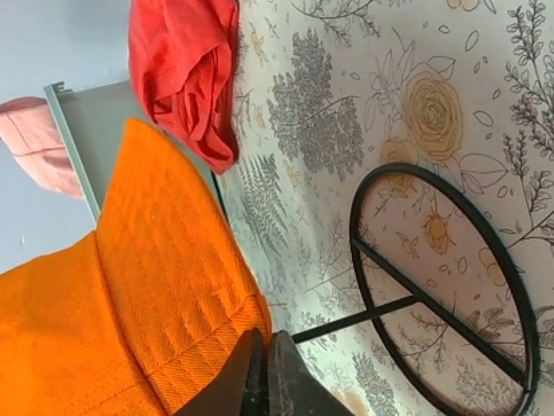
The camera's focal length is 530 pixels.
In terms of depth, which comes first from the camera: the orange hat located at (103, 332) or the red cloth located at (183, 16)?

The orange hat.

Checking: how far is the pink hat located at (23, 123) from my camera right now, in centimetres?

~52.7 cm.

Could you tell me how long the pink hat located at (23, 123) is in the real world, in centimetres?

~9.8 cm.

